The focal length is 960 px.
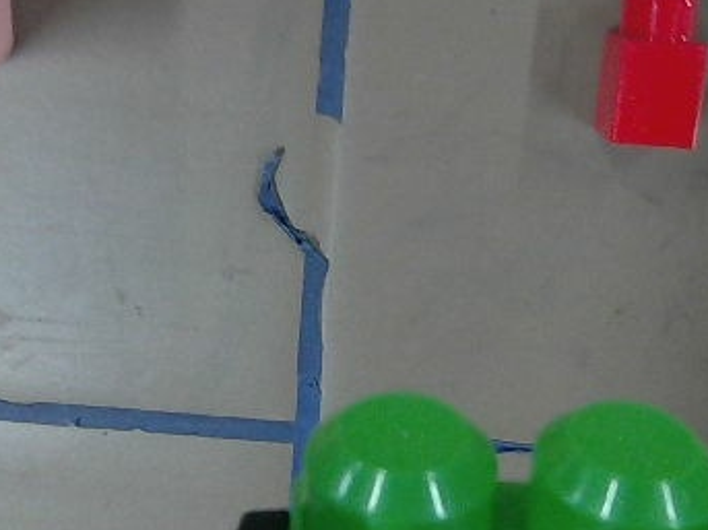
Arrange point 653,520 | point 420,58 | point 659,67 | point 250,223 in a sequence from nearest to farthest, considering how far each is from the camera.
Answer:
point 653,520 → point 659,67 → point 420,58 → point 250,223

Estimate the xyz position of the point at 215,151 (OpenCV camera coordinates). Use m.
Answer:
(-0.053, -0.044, 0.372)

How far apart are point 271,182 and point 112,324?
0.089 meters

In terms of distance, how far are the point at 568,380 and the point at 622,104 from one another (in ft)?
0.412

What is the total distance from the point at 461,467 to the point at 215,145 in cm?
26.0

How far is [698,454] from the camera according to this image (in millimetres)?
135

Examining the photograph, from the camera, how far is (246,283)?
39.0cm

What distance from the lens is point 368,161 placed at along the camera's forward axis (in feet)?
1.217

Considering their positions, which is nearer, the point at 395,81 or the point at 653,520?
the point at 653,520

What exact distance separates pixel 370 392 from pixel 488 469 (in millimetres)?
271

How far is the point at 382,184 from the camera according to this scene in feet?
1.226

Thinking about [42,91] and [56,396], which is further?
[56,396]

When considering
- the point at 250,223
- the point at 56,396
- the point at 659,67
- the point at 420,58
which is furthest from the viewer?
the point at 56,396

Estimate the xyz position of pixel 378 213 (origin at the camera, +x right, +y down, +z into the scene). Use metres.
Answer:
(0.010, -0.020, 0.378)

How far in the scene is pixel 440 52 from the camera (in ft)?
1.167

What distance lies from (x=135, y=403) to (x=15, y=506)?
0.238ft

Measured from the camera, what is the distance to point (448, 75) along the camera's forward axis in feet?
1.176

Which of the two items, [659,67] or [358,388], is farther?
[358,388]

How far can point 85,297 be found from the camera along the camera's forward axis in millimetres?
394

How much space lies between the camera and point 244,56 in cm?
35.9

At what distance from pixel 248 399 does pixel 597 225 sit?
16.0cm

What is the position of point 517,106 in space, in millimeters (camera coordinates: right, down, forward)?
(62, -61, 361)

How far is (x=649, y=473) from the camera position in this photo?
13.0cm
